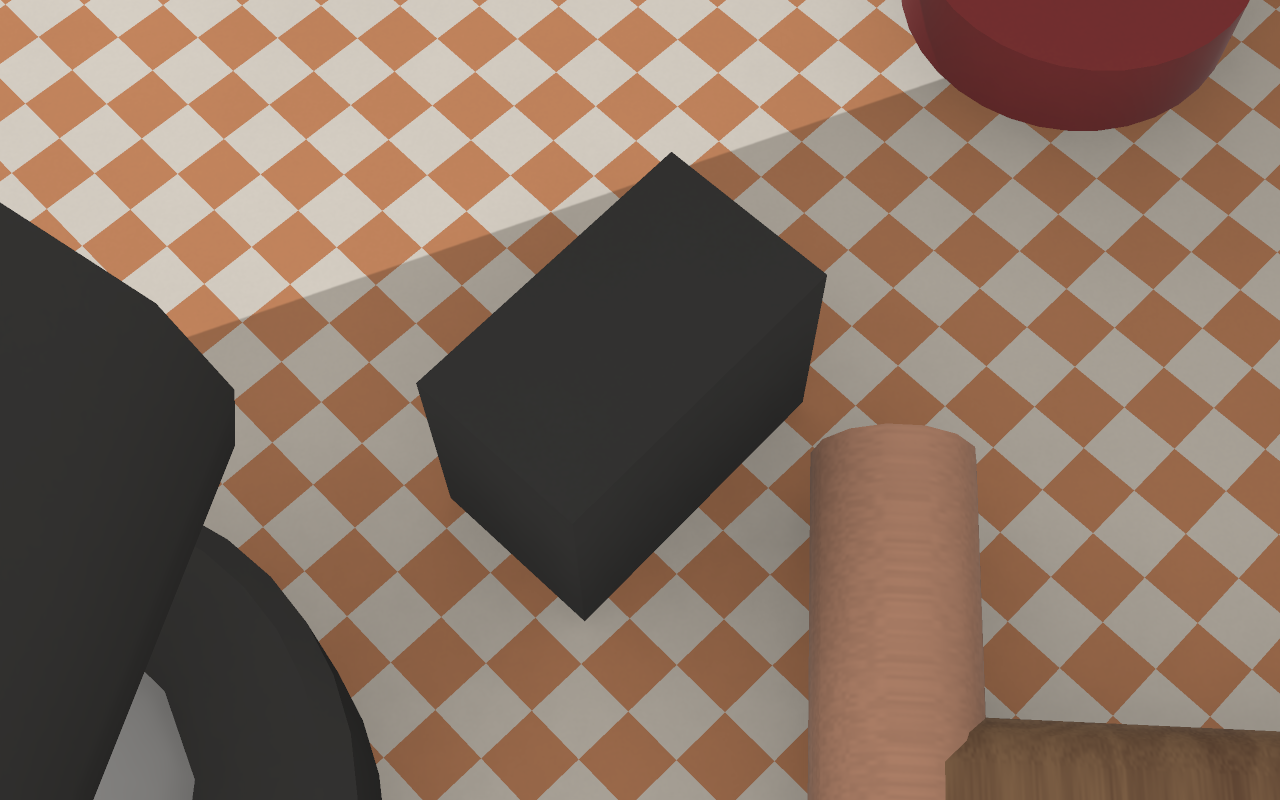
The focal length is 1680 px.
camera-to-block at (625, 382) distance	24 cm
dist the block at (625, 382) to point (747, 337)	2 cm
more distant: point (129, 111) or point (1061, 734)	point (129, 111)
